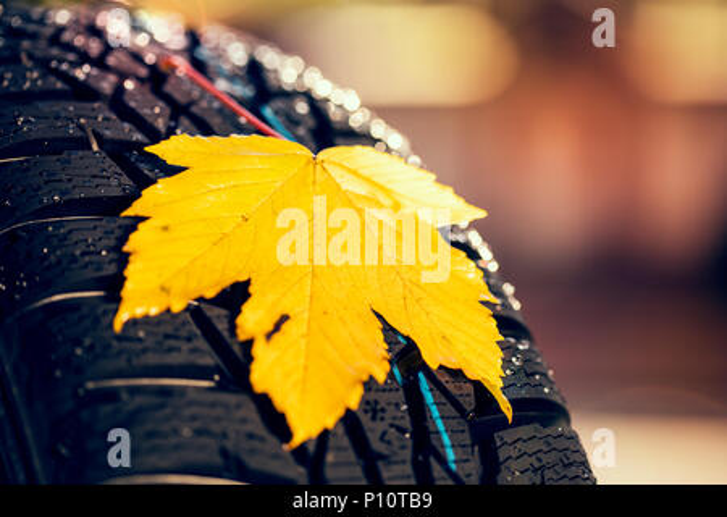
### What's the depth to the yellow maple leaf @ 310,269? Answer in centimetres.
32.8 cm

